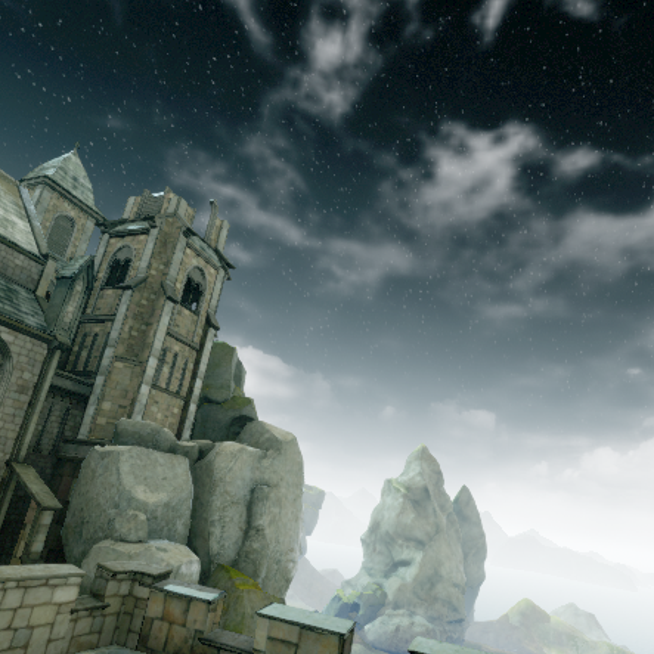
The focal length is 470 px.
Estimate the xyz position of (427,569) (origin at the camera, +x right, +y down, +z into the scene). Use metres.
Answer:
(14.24, 34.39, 62.75)

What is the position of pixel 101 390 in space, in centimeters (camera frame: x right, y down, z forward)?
(-1227, 368, 2680)

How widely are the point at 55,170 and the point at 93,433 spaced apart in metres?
25.9

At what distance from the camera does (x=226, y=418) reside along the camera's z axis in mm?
33586

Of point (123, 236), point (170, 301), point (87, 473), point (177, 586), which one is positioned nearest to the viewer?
point (177, 586)

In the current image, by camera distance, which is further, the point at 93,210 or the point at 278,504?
the point at 93,210

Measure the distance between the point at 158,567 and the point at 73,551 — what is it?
39.4ft

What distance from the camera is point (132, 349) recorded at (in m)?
28.6

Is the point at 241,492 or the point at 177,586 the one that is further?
the point at 241,492

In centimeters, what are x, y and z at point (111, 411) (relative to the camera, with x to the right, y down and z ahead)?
(-1179, 484, 2684)

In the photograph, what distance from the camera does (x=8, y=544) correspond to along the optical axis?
910 inches

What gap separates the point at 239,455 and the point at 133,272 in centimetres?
1311

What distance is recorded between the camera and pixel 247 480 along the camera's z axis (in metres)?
27.8

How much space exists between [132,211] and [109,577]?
27413mm

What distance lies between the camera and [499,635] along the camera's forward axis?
236 ft

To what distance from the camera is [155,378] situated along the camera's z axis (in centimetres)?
2912

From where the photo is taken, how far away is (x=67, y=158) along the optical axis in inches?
1726

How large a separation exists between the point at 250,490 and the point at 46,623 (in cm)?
1763

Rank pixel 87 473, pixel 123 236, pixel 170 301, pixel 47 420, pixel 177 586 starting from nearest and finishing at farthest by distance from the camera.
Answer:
pixel 177 586 → pixel 87 473 → pixel 47 420 → pixel 170 301 → pixel 123 236

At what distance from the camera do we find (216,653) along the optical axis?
1101 centimetres

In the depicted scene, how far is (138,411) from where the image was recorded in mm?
27198

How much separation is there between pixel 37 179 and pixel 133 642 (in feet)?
128

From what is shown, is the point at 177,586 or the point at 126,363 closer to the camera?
the point at 177,586
